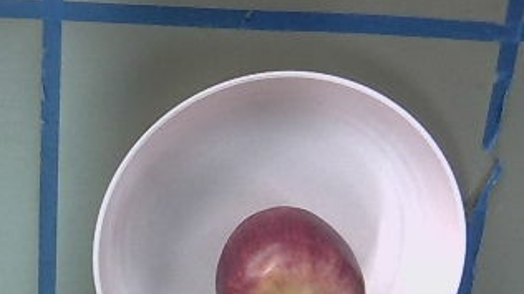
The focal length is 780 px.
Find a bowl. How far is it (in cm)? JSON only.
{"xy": [317, 143], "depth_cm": 41.1}
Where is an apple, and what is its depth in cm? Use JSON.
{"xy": [289, 273], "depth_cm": 36.0}
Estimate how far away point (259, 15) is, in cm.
39.8
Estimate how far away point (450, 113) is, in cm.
41.4
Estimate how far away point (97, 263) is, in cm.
40.4
